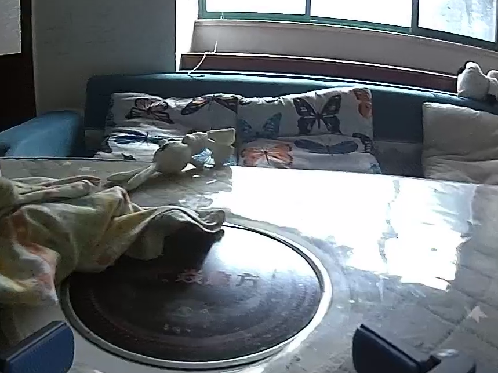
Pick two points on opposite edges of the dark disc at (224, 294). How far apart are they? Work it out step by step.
Real span ≈ 21.4 cm
Opposite edges: (69, 315), (322, 282)
Span in pixels = √((322 - 69)² + (315 - 282)²) = 255 px
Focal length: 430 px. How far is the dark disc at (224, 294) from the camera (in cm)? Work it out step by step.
Distance = focal length × real span / span in pixels = 430 × 21.4 / 255 = 36.1 cm
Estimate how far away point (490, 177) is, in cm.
152.6
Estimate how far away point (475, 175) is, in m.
1.56
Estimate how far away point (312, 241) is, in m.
0.44
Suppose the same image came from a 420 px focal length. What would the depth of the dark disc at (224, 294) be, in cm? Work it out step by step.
Distance = focal length × real span / span in pixels = 420 × 21.4 / 255 = 35.2 cm
